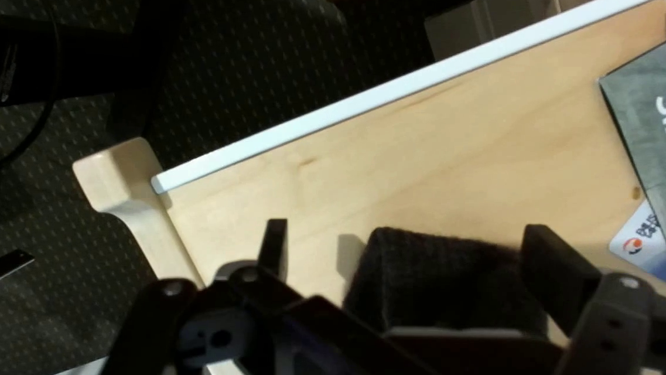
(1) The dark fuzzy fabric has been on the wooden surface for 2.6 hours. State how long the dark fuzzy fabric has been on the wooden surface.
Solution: It has been there for 2.6 hours.
(2) For the log: distance between pixel (311, 345) and the blue-and-white card at (645, 245)? Roughly is fine. Say it as you would aloud.
Solution: twenty centimetres
(3) Estimate the real-world distance between the point at (440, 278) and pixel (235, 237). Roughly is fine. Say it as you would aloud.
Solution: ten centimetres
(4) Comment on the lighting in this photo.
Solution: The wooden surface is fairly well lit, while the floor and the gripper are quite dark.
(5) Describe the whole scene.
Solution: A black gripper reaches in from the bottom of the view, with a dark, fuzzy piece of fabric between its fingers, over a light wooden surface with a white strip along one edge. A grey-green flat item and a white and blue card lie at the right side. Beyond the wood is a dark, patterned carpet with some dark objects on it.
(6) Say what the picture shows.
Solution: It shows a black gripper at a dark, fuzzy piece of fabric on a light wooden surface, above a dark patterned carpet.
